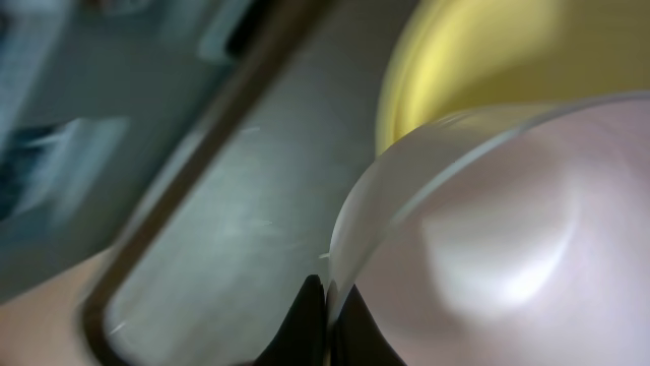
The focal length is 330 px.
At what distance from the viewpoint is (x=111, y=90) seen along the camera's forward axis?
112mm

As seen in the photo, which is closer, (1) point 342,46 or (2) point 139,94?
(2) point 139,94

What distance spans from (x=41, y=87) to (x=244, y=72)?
89mm

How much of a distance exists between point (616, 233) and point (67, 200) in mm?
211

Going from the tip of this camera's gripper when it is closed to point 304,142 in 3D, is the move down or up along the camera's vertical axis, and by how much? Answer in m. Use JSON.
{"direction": "up", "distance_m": 0.055}

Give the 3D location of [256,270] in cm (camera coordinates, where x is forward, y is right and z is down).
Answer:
(20.0, -4.0, 5.4)

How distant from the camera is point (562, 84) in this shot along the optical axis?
14.9cm

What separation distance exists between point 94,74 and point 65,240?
0.099m

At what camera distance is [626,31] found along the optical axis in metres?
0.141

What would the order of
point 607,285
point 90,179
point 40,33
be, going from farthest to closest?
point 90,179 → point 607,285 → point 40,33

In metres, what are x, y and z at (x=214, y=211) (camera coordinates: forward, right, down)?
(0.193, -0.063, 0.018)

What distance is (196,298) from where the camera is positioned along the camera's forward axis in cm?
21.2

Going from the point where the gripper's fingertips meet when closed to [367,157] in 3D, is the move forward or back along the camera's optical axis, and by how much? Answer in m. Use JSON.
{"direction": "forward", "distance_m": 0.078}

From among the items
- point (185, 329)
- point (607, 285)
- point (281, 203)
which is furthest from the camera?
point (185, 329)

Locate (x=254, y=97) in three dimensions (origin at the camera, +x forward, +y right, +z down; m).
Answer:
(0.171, -0.035, -0.044)

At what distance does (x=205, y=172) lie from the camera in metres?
0.187

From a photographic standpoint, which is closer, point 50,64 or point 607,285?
point 50,64

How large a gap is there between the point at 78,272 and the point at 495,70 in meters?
0.272

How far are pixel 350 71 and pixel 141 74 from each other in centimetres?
9.2

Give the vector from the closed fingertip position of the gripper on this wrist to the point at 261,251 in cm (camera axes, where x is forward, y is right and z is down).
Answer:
(10.2, -3.6, 0.7)

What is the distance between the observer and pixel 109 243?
19.6 cm

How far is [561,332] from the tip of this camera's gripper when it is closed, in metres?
0.094

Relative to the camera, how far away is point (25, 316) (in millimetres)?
236

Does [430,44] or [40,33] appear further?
[430,44]

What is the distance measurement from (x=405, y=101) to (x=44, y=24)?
0.444 feet

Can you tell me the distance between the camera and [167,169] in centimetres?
18.3

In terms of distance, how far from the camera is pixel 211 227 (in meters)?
0.196
